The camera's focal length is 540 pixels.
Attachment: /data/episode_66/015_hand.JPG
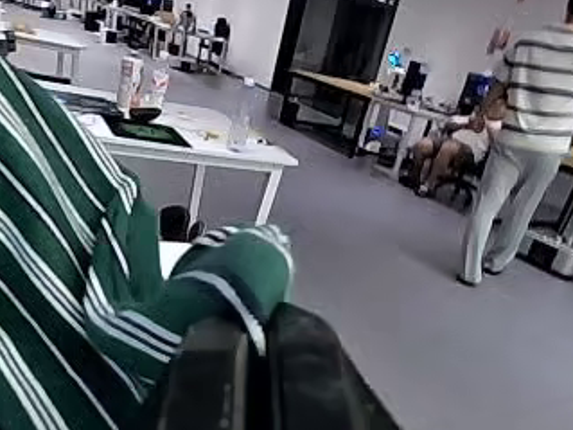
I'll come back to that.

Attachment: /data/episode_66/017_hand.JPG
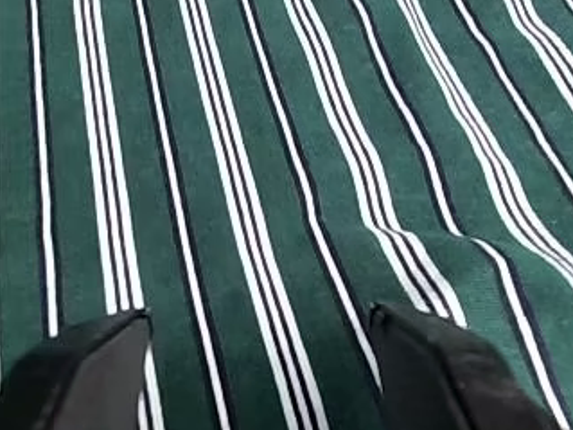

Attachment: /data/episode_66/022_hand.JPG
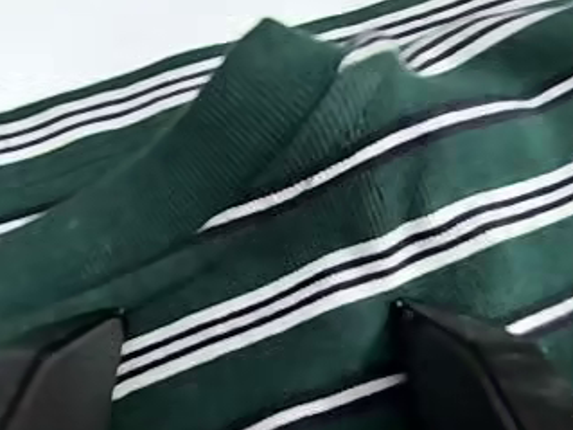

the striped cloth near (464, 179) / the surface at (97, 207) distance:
0.072 metres.
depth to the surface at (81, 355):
0.078 metres.
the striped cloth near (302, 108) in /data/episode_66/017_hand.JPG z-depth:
0.167 metres.
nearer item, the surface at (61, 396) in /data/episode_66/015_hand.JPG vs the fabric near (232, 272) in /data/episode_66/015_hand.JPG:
The fabric near (232, 272) in /data/episode_66/015_hand.JPG.
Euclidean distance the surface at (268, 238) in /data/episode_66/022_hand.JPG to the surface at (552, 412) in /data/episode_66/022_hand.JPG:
0.059 metres.
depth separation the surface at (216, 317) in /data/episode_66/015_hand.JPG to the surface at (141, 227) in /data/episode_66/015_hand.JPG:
0.059 metres.
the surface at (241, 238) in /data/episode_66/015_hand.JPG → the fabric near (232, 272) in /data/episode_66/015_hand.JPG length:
0.014 metres.
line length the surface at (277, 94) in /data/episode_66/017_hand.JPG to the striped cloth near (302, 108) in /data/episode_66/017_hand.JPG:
0.010 metres.
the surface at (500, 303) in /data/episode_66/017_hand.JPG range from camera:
0.119 metres.
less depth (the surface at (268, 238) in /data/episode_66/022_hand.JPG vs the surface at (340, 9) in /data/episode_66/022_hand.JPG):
The surface at (268, 238) in /data/episode_66/022_hand.JPG.
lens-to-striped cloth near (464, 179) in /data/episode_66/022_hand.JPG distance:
0.106 metres.
